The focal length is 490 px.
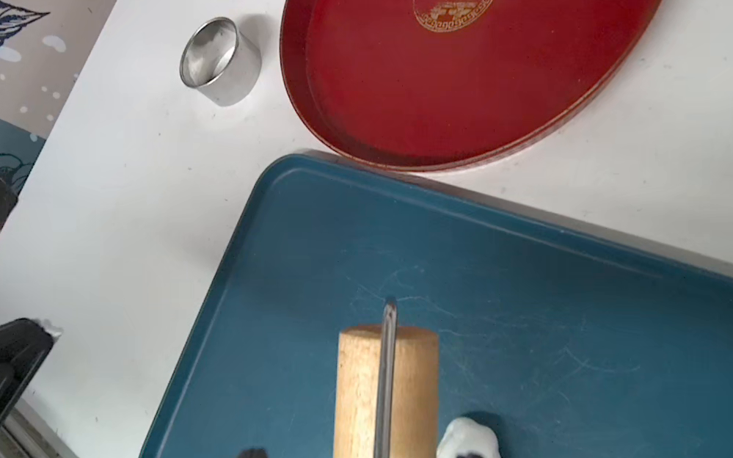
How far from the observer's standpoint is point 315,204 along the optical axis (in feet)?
1.248

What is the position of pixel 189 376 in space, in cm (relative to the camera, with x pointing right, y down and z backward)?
(-13.7, 10.6, -39.7)

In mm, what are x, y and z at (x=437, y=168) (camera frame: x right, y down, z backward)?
(47, -38, -320)

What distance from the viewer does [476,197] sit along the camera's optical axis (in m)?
0.324

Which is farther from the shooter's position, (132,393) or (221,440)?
(132,393)

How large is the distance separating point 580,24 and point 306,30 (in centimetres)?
23.6

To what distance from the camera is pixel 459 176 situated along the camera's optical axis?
1.096 ft

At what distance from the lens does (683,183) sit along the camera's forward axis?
0.266 m

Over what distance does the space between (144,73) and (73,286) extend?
0.744ft

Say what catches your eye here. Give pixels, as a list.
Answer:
- dough (471, 449)

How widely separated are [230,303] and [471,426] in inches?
8.30

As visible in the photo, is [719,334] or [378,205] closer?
[719,334]

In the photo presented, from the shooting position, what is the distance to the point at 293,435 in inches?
13.23

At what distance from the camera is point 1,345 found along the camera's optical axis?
170 millimetres

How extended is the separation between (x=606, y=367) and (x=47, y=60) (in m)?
0.729

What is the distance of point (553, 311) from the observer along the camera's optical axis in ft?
0.910

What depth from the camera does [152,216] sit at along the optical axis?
1.570 ft

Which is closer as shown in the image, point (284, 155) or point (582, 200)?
point (582, 200)
